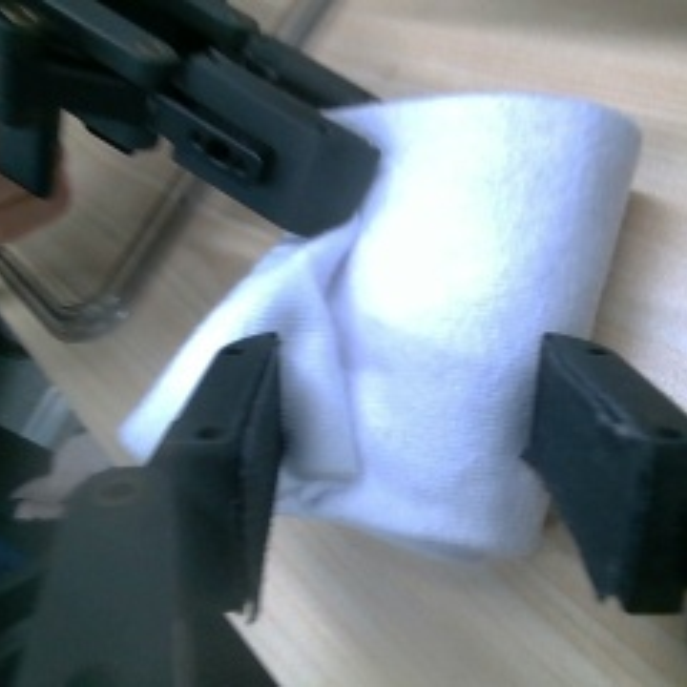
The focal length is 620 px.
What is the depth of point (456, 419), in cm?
9.9
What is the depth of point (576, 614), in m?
0.114
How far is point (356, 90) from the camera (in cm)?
14.2
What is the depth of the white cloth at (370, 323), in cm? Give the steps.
Physical size ≈ 8.0 cm
Edges: (320, 515), (430, 98)
Size in pixels = sqrt((430 - 320)^2 + (515 - 98)^2) = 431 px
Distance = focal length * physical size / size in pixels = 620 * 8.0 / 431 = 11.5 cm
